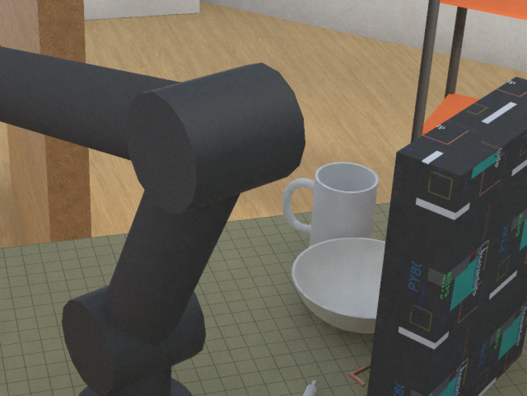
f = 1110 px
what depth is the bowl at [342, 281] at
Report lengths in cm. Format: JSON
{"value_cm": 121}

Is the surface at [368, 40] nearer to the point the photo was taken from than the surface at [351, 221]? Format: JSON
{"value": false}

Give an estimate of the distance between the mug at [337, 205] and the bowl at [342, 281]. Report lengths in cm. Format: JSON
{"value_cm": 8}

The mug at [337, 205] — depth (cm)? Format: JSON
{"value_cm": 120}

Would the surface at [483, 146] be farther from the viewpoint than the surface at [384, 106]? Format: JSON
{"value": false}

So is the surface at [156, 347] further from the camera than 40 centimeters, would you say? Format: JSON
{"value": true}

In this image, is the surface at [400, 39] over 280 centimeters away from the camera? Format: JSON
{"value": true}

